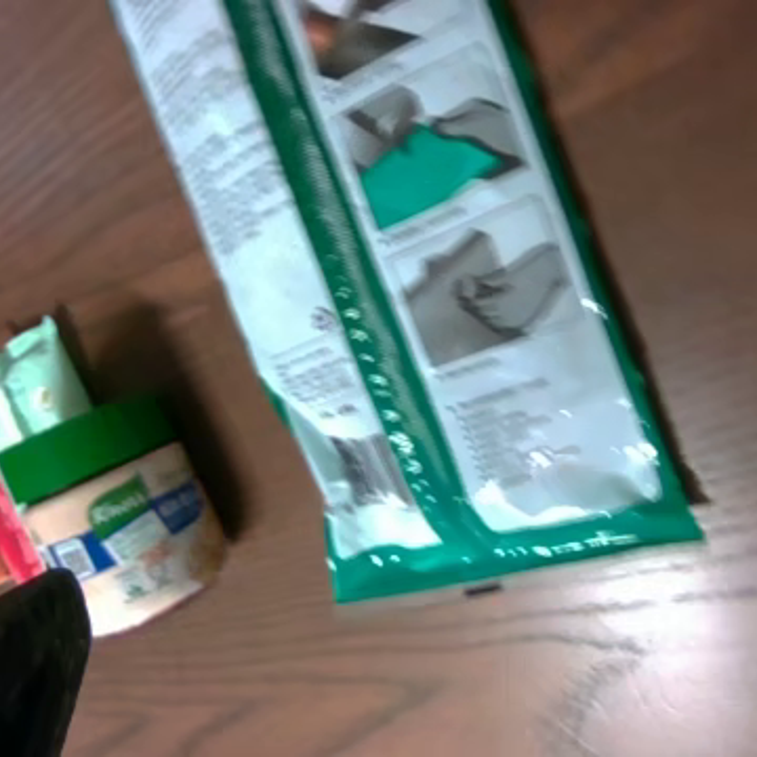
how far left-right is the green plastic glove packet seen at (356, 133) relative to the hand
Something like 0.8 inches left.

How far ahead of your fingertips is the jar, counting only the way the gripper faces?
Roughly 5.7 inches.

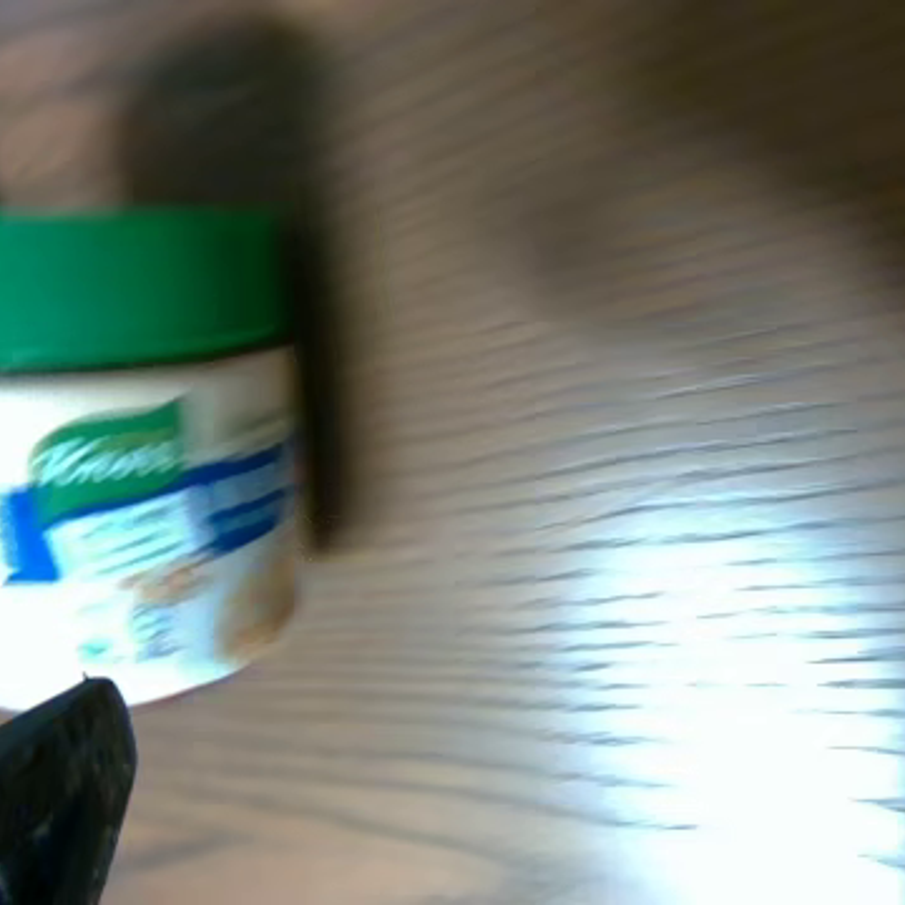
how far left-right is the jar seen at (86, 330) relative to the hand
Something like 2.7 inches left.

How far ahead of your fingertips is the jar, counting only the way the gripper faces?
Roughly 1.9 inches.

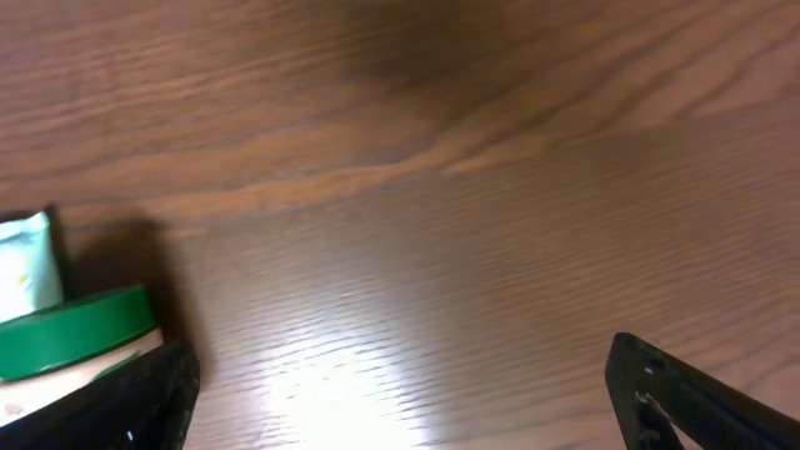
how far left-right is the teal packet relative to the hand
Something like 7.8 inches left.

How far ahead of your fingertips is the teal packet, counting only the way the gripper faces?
Roughly 4.3 inches.

